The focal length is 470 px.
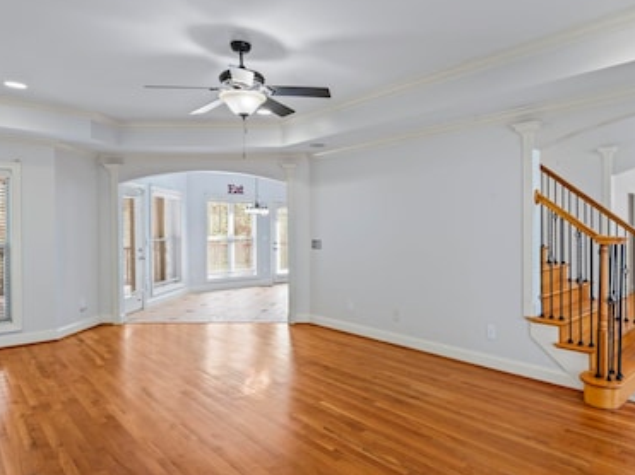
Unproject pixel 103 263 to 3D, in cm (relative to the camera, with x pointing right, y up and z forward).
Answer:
(-289, -35, 692)

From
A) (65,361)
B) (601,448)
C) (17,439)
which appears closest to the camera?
(601,448)

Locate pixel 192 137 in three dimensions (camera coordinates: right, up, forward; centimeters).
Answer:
(-153, 127, 614)

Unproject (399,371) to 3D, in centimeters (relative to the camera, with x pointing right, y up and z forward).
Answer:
(81, -128, 442)

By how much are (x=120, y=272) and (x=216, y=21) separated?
187 inches

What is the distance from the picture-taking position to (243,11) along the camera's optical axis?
295cm

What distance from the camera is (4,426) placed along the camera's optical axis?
11.9 ft

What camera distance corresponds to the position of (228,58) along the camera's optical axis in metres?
3.78

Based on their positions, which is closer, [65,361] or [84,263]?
[65,361]

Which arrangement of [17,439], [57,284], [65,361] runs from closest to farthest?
[17,439] → [65,361] → [57,284]

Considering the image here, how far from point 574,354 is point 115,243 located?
5.93 meters

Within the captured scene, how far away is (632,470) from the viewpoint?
2460 millimetres

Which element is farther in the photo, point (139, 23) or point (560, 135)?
point (560, 135)

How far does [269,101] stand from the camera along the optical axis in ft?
11.6

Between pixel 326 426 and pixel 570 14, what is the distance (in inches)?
124

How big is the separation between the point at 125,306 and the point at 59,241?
2.02m

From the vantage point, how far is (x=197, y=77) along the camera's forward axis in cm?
425

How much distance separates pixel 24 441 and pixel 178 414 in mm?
926

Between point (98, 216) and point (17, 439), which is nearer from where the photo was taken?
point (17, 439)

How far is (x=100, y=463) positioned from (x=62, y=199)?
4.18 metres

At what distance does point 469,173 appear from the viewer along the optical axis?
14.8 feet

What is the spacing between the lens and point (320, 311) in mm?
6532

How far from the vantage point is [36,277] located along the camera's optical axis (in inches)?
238
